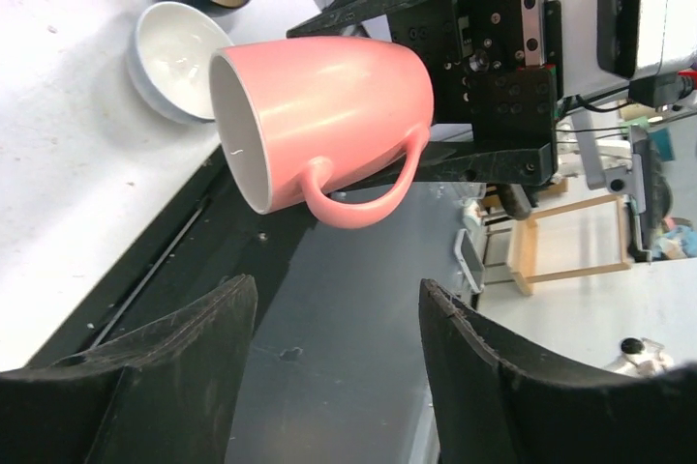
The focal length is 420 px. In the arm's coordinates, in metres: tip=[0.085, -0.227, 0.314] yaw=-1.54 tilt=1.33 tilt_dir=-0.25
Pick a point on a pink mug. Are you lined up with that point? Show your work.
Pink mug: at (323, 99)
Spot straight below the gripper: (60, 330)
Offset right in the picture: about 0.003 m
Offset up in the picture: about 0.087 m
Picture right, in the arm's axes = (cos(yaw), sin(yaw)) = (cos(-1.54), sin(-1.54)) = (0.031, -1.000)
Picture up, in the arm's axes = (-sin(yaw), cos(yaw)) = (1.000, 0.031)
Move = offset right * picture right + offset up * picture up = 0.003 * (0.031, -1.000) + 0.087 * (1.000, 0.031) = (0.087, 0.000) m
New position = tip + move = (0.085, -0.227) + (0.087, 0.000) = (0.172, -0.227) m
Length of the move = sqrt(0.087^2 + 0.000^2) = 0.087 m
Lined up (within 0.02 m)? 0.087 >= 0.02, so no
